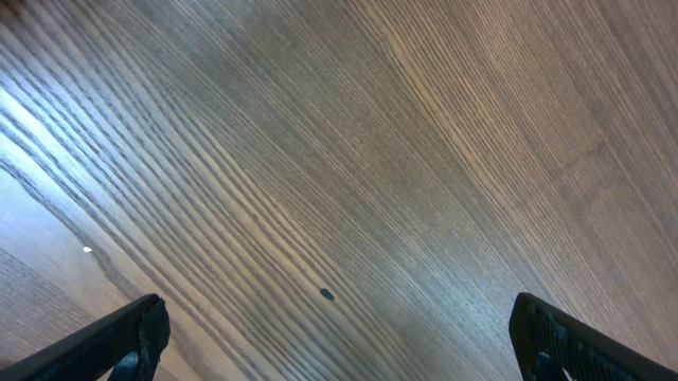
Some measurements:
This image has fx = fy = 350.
Q: distance from camera to the spot at pixel [257, 251]?
A: About 9.7 inches
Q: Depth to the spot at pixel [315, 300], please.
A: About 10.3 inches
Q: Tell me how much more distant the spot at pixel [391, 365] is than the spot at pixel [119, 159].
A: About 2.6 inches
